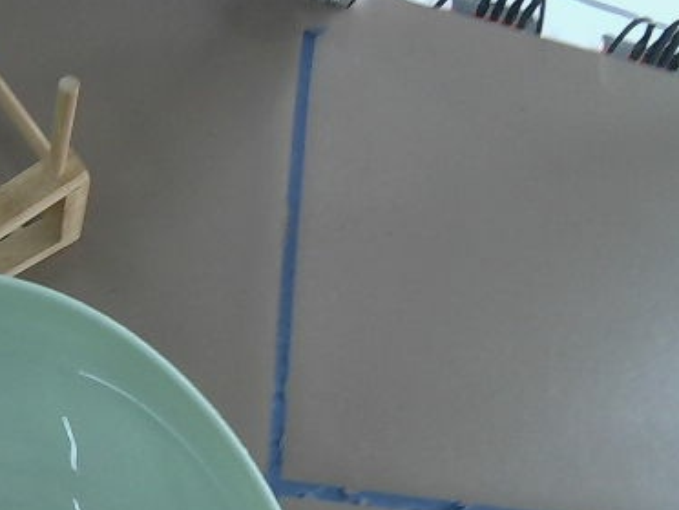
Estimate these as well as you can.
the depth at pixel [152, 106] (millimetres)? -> 557
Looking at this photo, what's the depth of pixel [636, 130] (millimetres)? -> 689
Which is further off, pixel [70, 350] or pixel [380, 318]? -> pixel [380, 318]
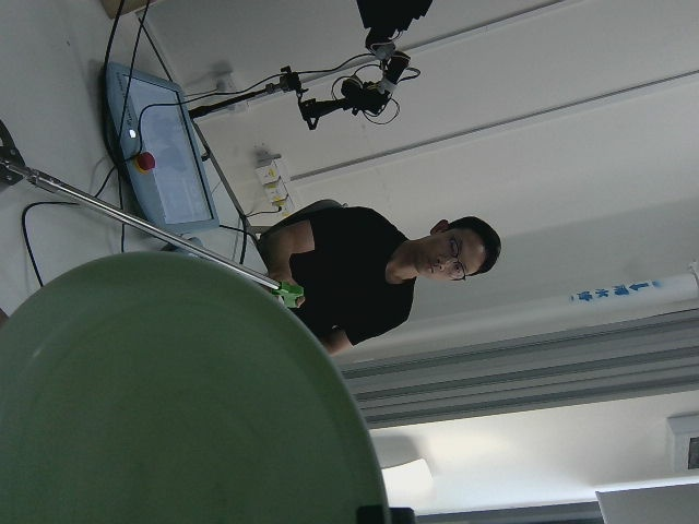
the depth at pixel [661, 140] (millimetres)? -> 2180
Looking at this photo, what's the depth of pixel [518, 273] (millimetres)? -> 2504
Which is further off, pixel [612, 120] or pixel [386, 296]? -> pixel [612, 120]
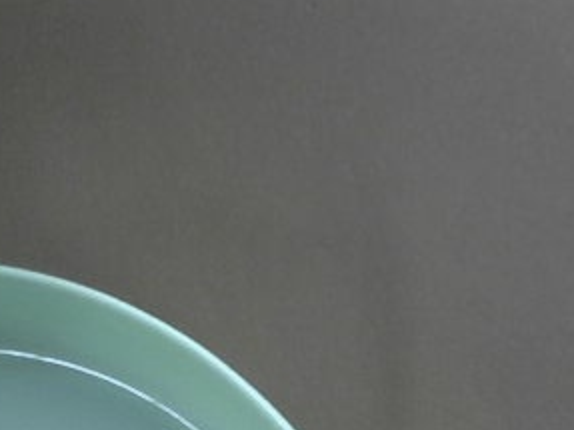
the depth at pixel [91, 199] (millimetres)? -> 204
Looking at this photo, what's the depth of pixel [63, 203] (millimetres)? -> 204
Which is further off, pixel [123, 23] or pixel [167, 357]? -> pixel [123, 23]
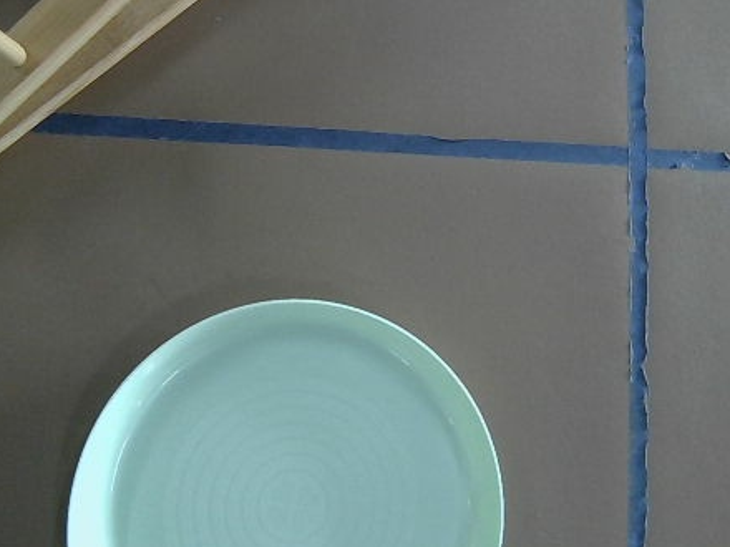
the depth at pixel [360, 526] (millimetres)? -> 353
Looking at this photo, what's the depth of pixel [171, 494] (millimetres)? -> 346
